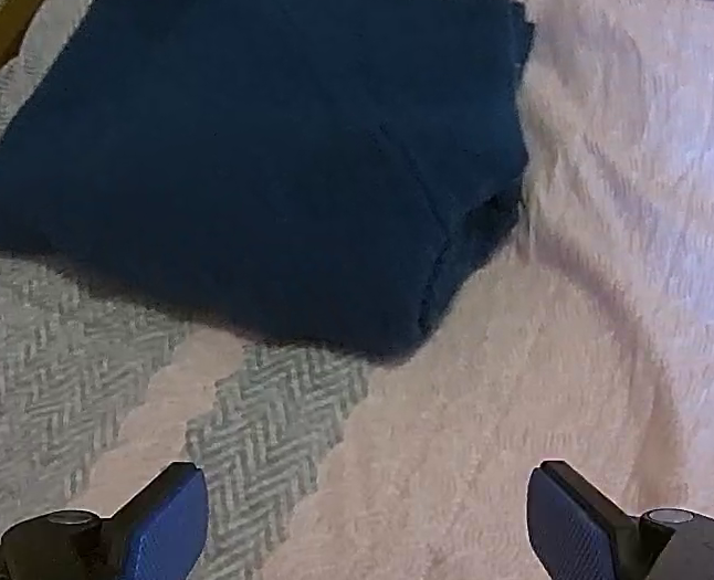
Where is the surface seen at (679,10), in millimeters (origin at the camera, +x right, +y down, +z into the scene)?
(197, -171, 462)

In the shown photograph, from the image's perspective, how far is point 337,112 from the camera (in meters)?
0.43

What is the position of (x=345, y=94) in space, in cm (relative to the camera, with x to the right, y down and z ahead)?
(-0.6, -10.6, 44.2)

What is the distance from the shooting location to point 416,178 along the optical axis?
1.332 feet

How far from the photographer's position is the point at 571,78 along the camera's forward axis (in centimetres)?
45.6

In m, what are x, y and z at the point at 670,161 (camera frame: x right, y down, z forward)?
(0.170, -0.069, 0.426)

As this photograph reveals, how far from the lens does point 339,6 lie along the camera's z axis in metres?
0.48

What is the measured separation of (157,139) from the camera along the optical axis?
445 mm

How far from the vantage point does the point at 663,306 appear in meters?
0.40

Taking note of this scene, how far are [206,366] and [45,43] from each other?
300 mm

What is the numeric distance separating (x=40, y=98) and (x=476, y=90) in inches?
10.63

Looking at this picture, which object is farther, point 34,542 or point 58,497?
point 58,497

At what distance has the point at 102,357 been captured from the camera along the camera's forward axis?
0.44 meters

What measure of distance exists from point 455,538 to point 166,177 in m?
0.24

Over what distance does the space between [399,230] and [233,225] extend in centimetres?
8.6

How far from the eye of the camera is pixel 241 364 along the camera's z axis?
431mm

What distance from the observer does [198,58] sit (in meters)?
0.47

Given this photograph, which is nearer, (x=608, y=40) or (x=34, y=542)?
(x=34, y=542)

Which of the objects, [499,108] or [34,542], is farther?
[499,108]

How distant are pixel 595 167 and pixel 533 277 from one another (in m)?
0.07

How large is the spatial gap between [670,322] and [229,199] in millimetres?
232
